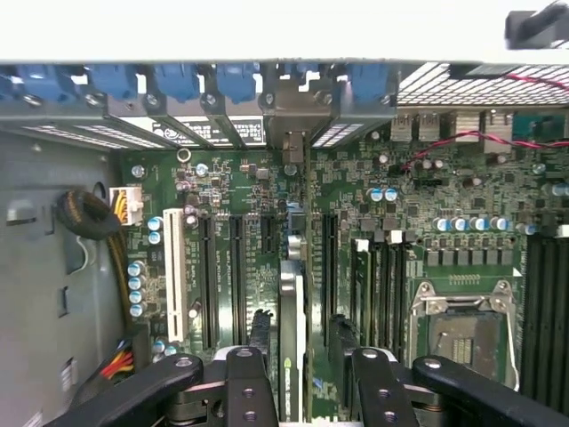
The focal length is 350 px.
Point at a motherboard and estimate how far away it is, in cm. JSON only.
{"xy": [405, 242], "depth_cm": 22.3}
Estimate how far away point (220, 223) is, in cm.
23.4
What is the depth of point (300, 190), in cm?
23.4
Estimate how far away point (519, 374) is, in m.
0.251
